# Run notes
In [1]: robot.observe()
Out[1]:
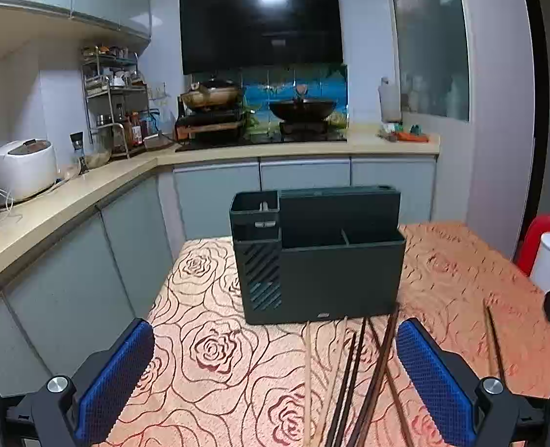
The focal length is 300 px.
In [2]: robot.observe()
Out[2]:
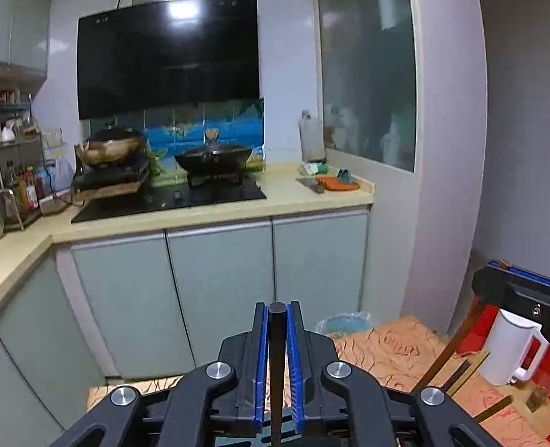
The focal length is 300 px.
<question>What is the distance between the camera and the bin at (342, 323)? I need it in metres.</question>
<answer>1.217 m</answer>
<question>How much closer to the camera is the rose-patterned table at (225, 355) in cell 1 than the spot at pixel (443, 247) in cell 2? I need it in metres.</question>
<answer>0.580 m</answer>
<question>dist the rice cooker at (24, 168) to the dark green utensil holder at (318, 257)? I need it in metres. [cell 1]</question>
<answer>1.014 m</answer>
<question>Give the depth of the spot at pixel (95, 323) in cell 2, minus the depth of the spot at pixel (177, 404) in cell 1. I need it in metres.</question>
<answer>0.735 m</answer>
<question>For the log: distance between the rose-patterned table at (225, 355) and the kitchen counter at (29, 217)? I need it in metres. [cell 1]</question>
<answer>0.671 m</answer>
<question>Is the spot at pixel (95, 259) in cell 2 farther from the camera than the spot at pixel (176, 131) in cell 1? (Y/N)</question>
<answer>N</answer>
